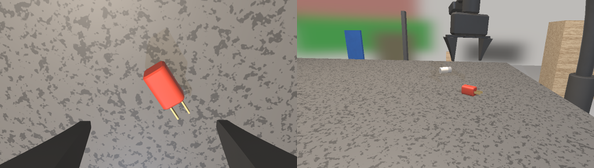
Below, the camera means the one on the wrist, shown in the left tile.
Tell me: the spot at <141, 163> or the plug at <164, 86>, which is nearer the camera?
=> The plug at <164, 86>
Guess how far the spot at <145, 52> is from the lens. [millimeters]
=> ~226 mm
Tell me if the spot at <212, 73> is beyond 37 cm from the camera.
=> No
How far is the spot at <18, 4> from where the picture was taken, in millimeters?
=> ~215 mm
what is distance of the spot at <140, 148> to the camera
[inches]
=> ~10 in
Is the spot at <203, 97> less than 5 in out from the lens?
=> No
